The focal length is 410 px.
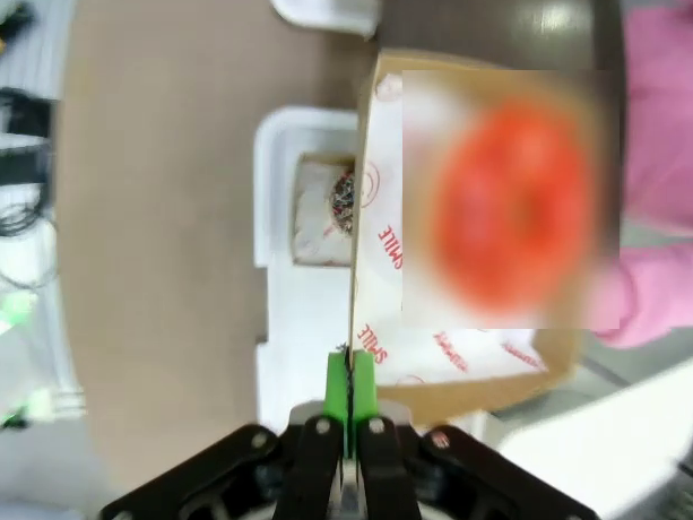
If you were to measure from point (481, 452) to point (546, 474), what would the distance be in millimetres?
955

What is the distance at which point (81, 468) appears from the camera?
4.182ft

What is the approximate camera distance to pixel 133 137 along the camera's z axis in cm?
41.7

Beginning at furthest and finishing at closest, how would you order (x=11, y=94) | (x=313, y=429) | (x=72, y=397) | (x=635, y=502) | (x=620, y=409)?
(x=635, y=502) → (x=620, y=409) → (x=72, y=397) → (x=11, y=94) → (x=313, y=429)

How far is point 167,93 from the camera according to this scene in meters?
0.418

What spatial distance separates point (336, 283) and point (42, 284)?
0.484m

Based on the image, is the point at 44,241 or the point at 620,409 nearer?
the point at 44,241

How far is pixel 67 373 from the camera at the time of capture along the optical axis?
581mm

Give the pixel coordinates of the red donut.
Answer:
[511,206]

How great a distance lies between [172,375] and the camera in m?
0.488

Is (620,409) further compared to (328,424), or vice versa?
(620,409)

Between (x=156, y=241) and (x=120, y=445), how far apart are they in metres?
0.309

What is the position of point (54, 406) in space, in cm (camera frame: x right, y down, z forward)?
(-51.8, 25.8, 56.2)

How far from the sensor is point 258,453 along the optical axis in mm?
105

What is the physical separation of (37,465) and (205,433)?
144.2 cm

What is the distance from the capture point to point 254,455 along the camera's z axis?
0.343 feet

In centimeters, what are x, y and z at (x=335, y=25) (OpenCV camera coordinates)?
(-1.3, -27.9, 43.1)

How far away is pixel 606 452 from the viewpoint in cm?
89.3
